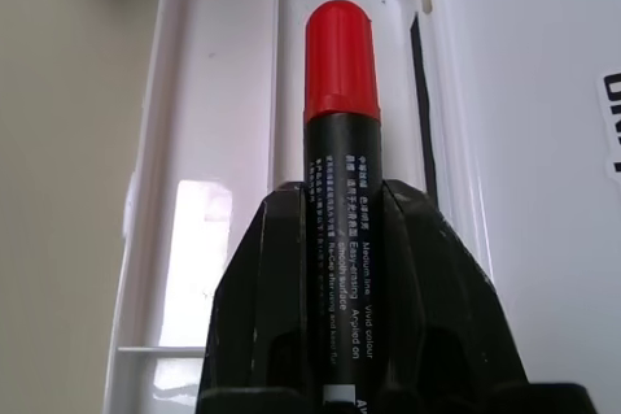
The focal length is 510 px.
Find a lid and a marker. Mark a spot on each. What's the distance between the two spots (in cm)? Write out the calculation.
Lid: at (576, 82), depth ≈ 12.4 cm
Marker: at (342, 138), depth ≈ 11.1 cm
Offset across the image ≈ 6.0 cm
Depth offset = 12.4 − 11.1 = 1.3 cm
Distance = √(offset across the image² + depth offset²) = √(6.0² + 1.3²) = 6.1 cm
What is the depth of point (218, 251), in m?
0.144
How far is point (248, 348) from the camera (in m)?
0.075
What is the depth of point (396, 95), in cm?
16.3
